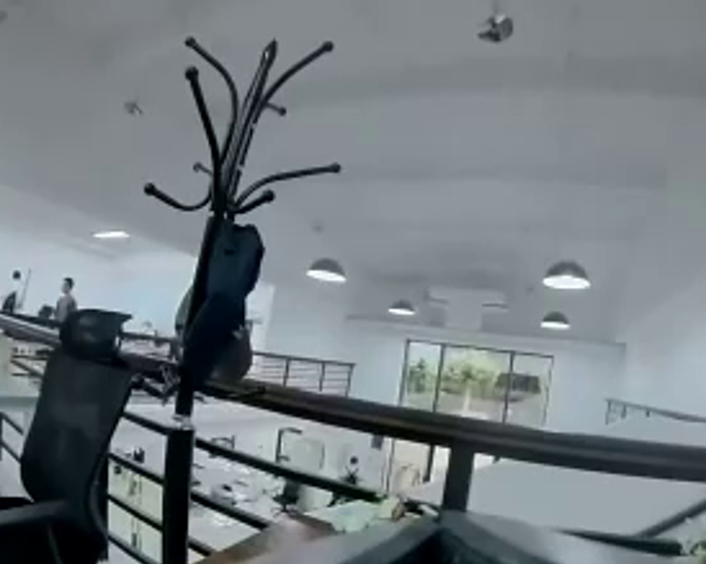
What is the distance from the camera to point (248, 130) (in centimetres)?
74.5

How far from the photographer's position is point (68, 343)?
1.262m

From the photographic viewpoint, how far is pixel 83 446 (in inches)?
41.03

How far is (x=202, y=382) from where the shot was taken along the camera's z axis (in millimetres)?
643

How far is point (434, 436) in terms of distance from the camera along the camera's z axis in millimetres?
822

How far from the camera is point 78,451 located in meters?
1.040

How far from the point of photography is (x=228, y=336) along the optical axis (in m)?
0.626

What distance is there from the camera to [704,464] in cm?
54.5

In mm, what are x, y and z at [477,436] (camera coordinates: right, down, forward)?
(268, 339, 777)

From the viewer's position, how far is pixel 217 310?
60.7cm
